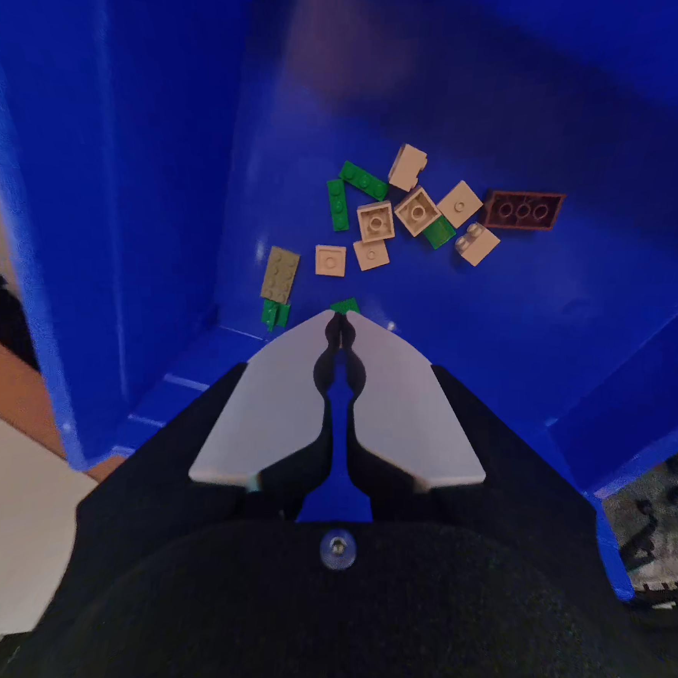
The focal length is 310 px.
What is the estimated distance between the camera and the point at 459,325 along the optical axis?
0.630 feet

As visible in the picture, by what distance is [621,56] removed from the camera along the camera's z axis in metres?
0.112

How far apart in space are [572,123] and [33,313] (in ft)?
0.692

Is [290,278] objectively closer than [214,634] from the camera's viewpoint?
No

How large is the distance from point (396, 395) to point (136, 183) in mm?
103

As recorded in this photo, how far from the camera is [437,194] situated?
0.152 metres

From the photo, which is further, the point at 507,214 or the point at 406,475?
the point at 507,214

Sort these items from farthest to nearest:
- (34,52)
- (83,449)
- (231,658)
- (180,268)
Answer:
(180,268) > (83,449) > (34,52) > (231,658)

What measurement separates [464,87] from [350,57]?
0.050 meters

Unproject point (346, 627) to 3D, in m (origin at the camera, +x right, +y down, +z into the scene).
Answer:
(0.001, 0.039, 0.042)

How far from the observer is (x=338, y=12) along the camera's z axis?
0.119 meters

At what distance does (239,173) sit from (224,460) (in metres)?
0.141

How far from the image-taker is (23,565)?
0.968ft

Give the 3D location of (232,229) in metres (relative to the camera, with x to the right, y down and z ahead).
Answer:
(-0.058, -0.060, 0.168)

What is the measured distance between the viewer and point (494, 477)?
0.210 feet

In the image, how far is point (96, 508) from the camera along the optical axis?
5.8cm

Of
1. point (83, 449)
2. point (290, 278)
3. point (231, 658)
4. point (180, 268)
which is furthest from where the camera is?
point (290, 278)

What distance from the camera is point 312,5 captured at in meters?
0.119

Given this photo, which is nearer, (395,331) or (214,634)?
(214,634)

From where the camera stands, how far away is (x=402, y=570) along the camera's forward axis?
47mm

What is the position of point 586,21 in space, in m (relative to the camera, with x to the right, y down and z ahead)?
(0.085, -0.108, 0.102)

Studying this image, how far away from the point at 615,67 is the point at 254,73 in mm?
147

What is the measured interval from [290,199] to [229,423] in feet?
0.406
